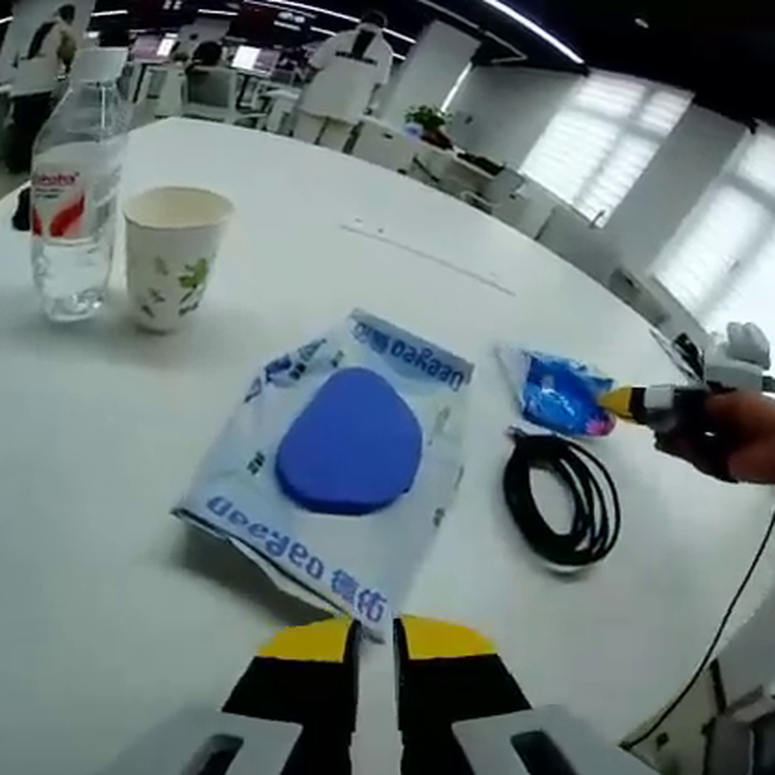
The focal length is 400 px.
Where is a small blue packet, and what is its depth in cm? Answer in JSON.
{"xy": [559, 390], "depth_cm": 38.0}
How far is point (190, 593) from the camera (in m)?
0.147
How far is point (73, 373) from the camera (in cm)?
17.8
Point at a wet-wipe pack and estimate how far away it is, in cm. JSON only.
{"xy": [349, 563], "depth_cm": 17.6}
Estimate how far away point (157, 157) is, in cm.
41.6
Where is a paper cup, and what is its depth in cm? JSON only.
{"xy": [163, 259], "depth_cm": 17.6}
